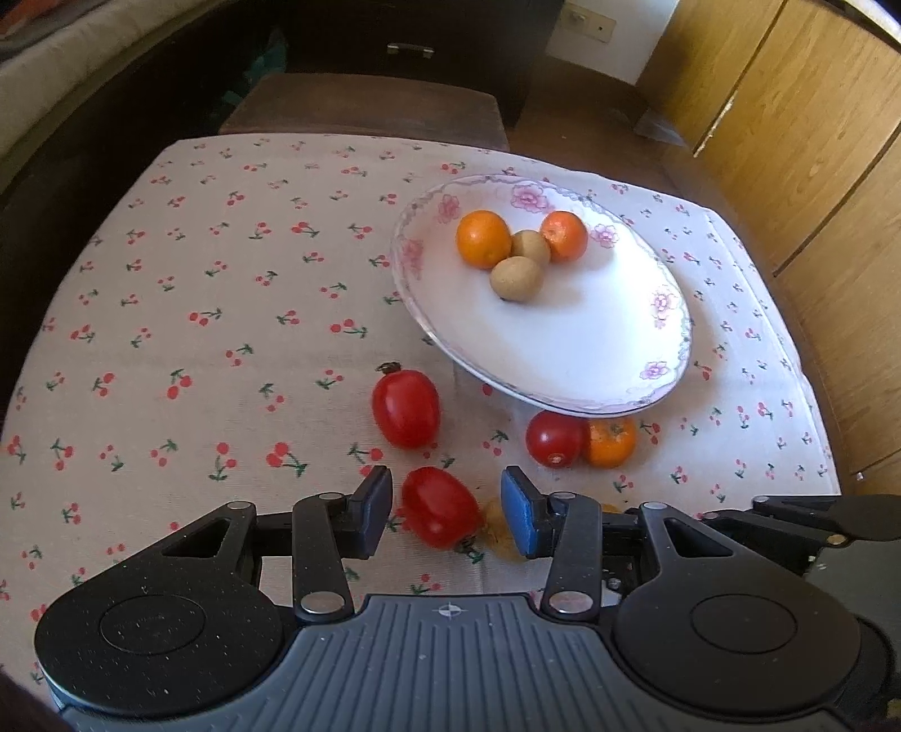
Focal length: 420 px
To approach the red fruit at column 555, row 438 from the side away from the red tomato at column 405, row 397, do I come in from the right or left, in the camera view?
right
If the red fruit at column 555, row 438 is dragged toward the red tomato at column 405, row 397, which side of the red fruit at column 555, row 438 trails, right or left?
right
